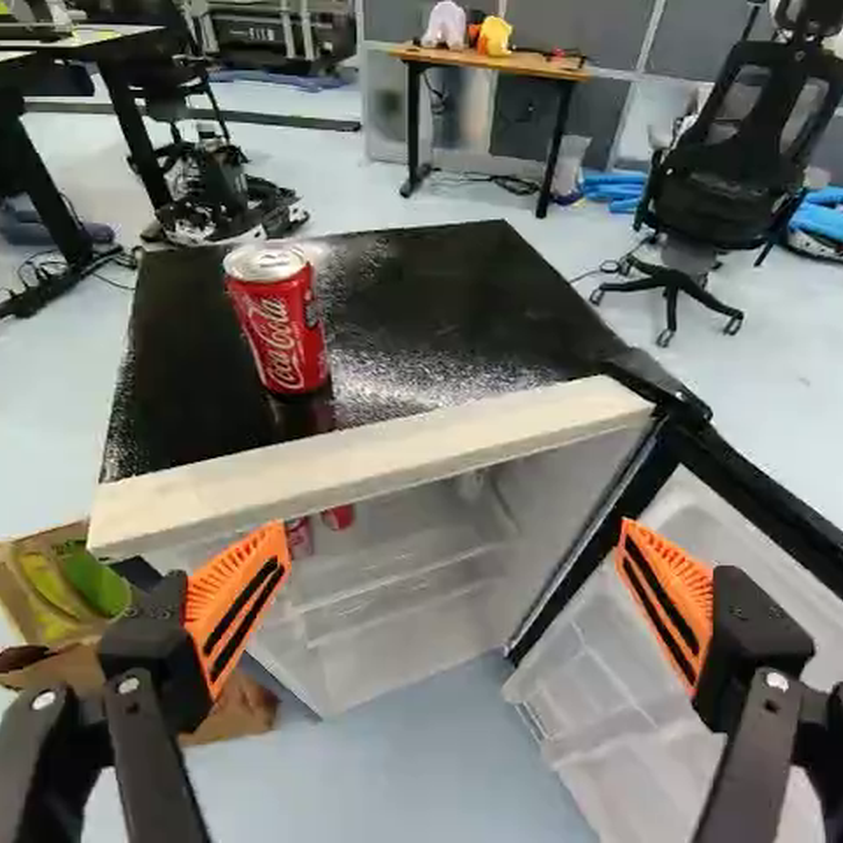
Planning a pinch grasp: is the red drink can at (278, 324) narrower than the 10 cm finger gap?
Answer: yep
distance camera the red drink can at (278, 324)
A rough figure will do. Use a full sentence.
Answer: The depth of the red drink can at (278, 324) is 12 in.
